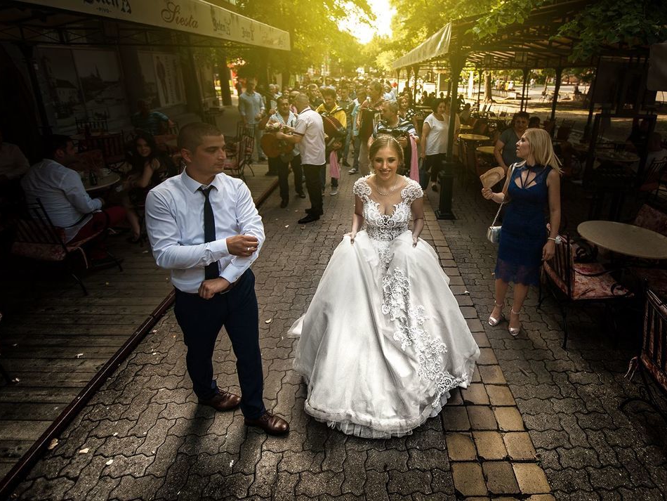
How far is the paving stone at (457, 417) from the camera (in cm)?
351.4
